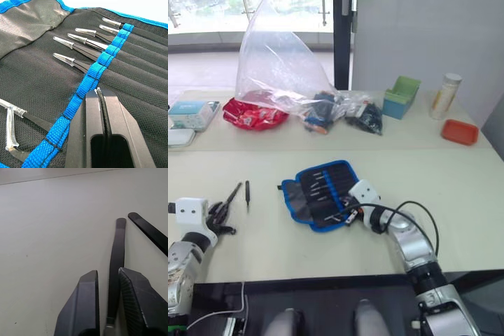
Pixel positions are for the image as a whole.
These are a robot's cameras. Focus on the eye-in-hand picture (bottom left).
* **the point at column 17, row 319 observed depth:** 9 cm.
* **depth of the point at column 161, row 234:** 13 cm.
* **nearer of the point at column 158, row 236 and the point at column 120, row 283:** The point at column 120, row 283.
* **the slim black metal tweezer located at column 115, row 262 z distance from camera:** 11 cm.
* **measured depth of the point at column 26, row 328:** 9 cm.
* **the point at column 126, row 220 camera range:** 15 cm.
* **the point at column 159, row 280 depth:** 10 cm.
